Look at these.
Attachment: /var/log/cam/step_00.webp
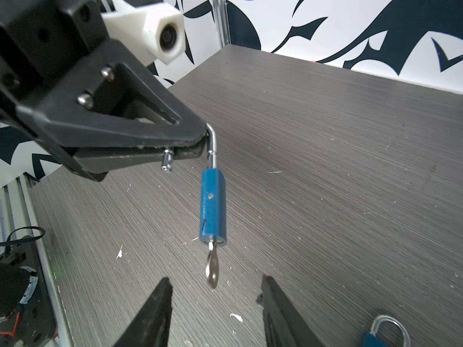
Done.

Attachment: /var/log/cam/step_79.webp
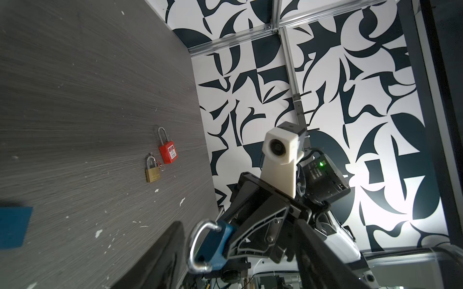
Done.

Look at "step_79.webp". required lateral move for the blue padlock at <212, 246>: Left.
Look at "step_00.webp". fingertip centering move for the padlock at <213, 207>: 0.001m left, 0.030m up.
